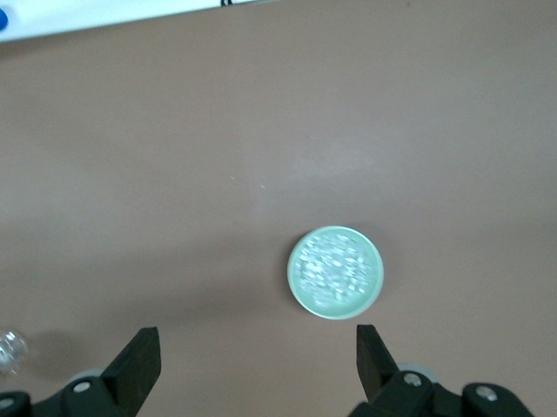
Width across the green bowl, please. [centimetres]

14.0 cm

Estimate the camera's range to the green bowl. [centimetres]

51.1 cm

